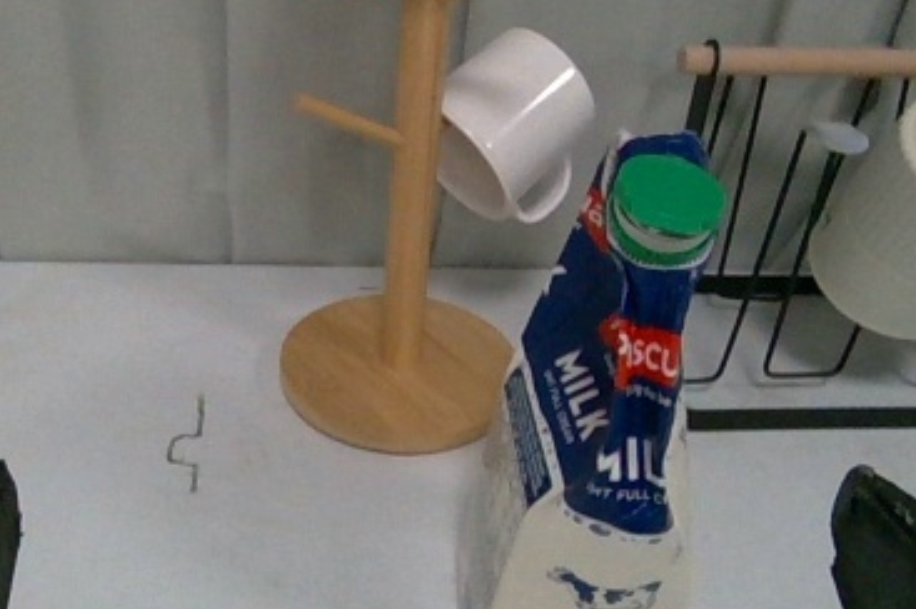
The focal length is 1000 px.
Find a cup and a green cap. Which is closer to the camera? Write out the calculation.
Cup: pixel (520, 106), depth ≈ 45.5 cm
Green cap: pixel (662, 213), depth ≈ 26.4 cm
Compare the depths: 26.4 < 45.5
Answer: green cap
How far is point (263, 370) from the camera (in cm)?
53.4
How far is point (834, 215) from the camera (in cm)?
46.3
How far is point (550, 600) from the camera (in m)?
0.33
